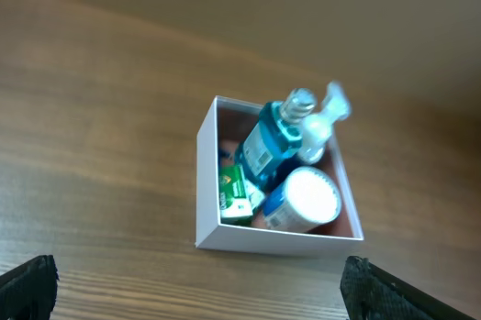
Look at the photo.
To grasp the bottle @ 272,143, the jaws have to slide right.
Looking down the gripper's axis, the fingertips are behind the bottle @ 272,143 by 28 cm.
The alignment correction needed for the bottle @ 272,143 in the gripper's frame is 9 cm to the right and 7 cm down.
